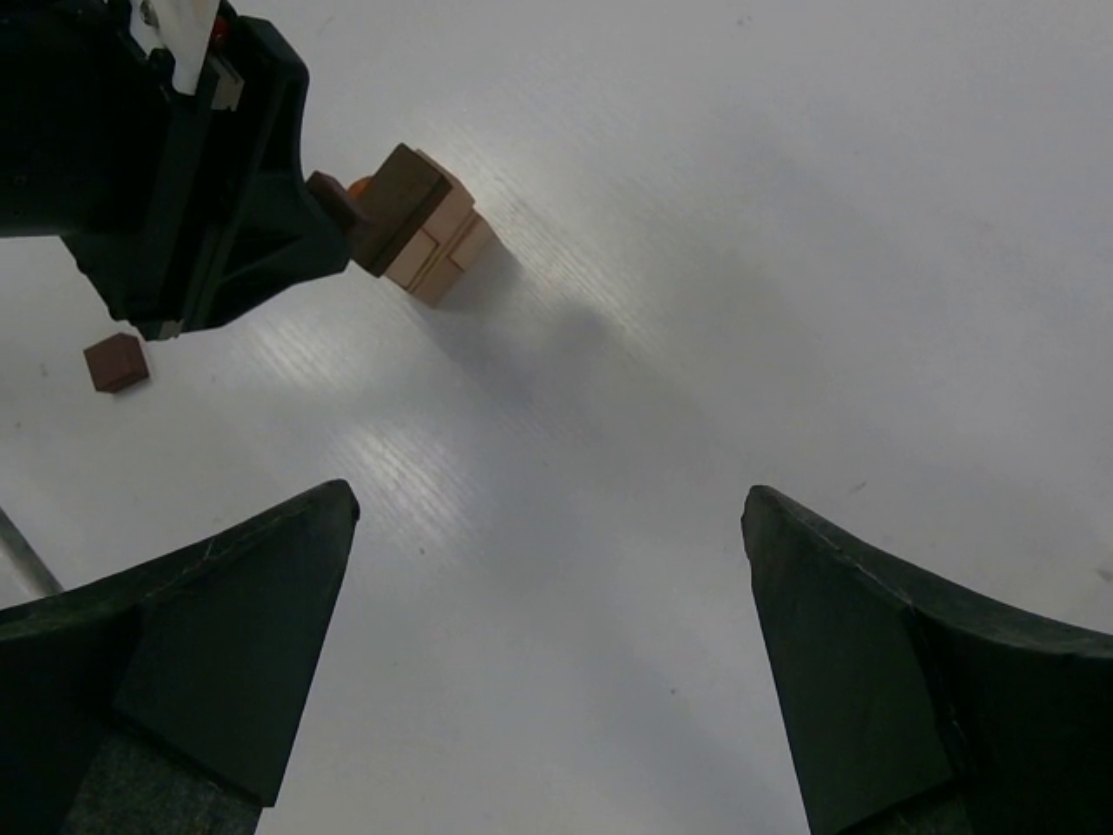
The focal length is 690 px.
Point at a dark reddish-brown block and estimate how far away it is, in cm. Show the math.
Pixel: (117, 366)
Edge pixels: (91, 372), (142, 355)
Size in the image = √((142 − 91)² + (372 − 355)²) = 54 px
Real size ≈ 3.3 cm
Depth = focal length × real size / size in the image = 690 × 3.3 / 54 = 42.2 cm
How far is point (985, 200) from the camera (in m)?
0.373
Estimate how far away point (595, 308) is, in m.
0.401
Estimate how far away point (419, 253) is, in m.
0.355
